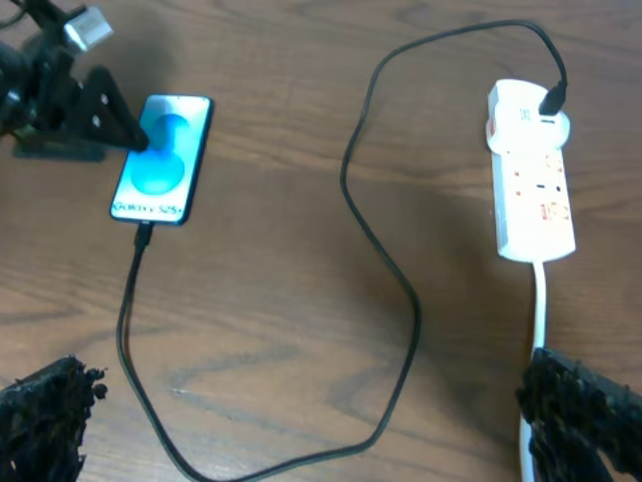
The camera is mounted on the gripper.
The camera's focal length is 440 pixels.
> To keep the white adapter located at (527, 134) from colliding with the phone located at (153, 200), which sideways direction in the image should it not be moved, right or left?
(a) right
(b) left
(b) left
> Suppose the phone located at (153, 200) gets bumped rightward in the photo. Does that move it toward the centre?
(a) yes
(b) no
(a) yes
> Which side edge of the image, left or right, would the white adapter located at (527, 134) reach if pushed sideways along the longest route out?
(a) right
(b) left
(b) left
